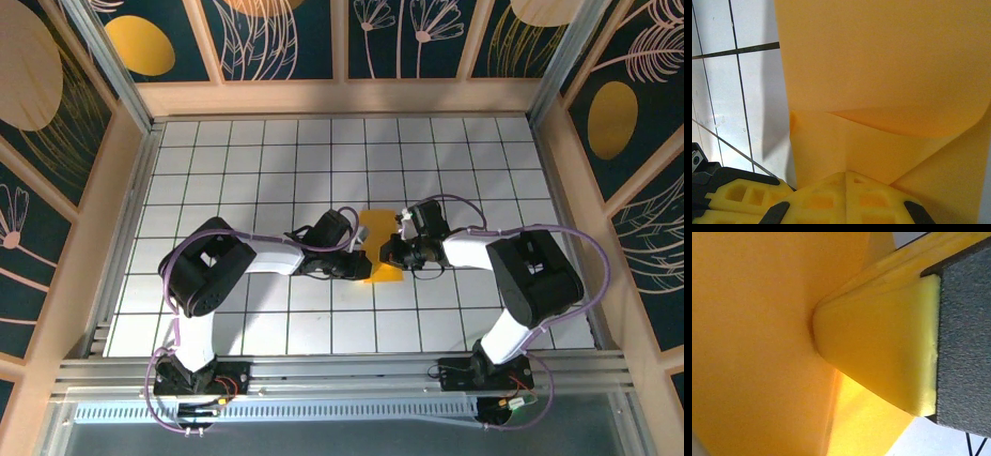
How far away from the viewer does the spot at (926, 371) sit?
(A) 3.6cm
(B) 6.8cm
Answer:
B
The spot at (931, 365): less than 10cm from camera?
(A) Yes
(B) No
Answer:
A
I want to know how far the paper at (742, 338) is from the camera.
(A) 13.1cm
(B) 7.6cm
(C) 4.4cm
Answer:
B
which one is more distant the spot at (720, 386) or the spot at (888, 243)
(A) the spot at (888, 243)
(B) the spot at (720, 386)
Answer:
A
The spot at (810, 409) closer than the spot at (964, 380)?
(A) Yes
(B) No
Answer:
B
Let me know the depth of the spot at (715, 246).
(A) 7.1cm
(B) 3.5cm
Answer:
A
